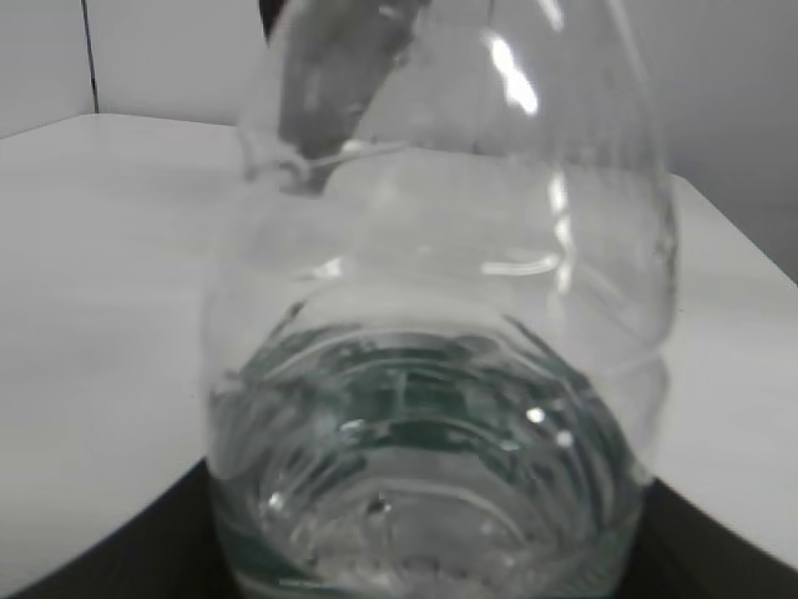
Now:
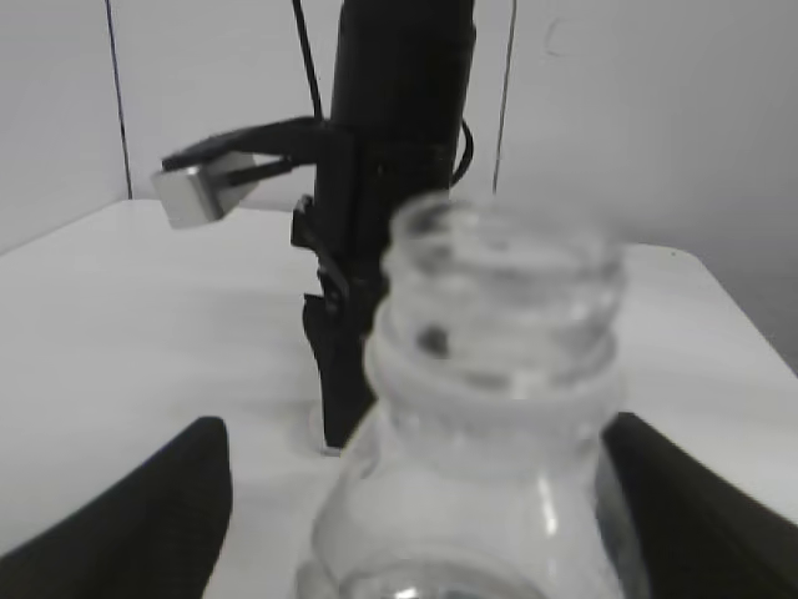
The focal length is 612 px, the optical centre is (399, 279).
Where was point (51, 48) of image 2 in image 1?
out of view
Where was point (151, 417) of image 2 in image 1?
[108, 305]
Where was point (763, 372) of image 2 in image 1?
[753, 278]
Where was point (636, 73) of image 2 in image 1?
out of view
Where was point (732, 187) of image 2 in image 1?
[723, 108]
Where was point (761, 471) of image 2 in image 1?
[753, 361]
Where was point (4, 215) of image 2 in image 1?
out of view
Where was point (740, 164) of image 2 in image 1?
[731, 82]
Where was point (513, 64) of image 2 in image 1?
out of view
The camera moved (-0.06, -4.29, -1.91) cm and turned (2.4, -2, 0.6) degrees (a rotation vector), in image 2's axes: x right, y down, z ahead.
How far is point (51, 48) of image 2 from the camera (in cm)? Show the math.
Same point in image 1: out of view, so can't triangulate
Estimated depth ~ 51.5 cm
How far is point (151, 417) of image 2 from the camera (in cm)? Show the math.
Same point in image 1: (108, 305)
Lens distortion: small
Corrected for the turn = (108, 305) rotated by (-2.4, 2, -0.6) degrees = (133, 333)
Disparity in y = 333 - 417 = -84 px
Pixels from centre = 333 - 279 = 54 px
Depth = (focal length * move down - pixels from centre * move ahead) / disparity = (612 * (-4.29) - 54 * (-1.91)) / (-84) = (-2625.48 - (-103.14)) / (-84) = -2522.34 / (-84) = 30.0 cm
